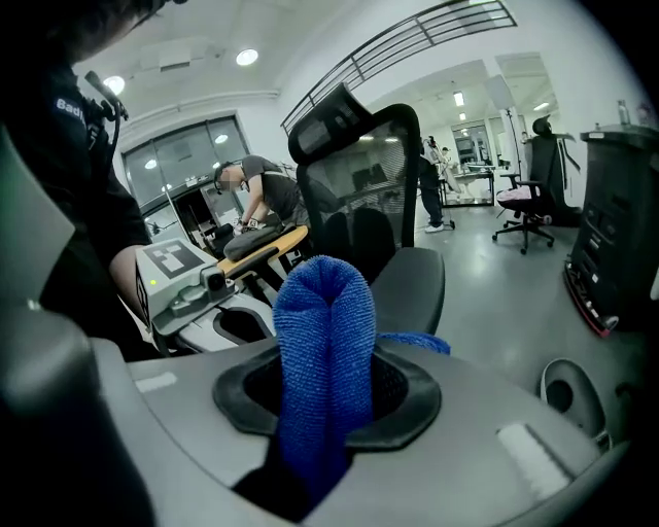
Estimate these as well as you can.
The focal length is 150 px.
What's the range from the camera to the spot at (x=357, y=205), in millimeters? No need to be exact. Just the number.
485
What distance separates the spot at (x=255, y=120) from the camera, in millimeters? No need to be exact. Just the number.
3628
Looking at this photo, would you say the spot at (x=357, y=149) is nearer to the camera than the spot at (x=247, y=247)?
yes
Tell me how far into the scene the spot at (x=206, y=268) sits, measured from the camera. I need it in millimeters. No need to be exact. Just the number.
137
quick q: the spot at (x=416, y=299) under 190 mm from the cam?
yes
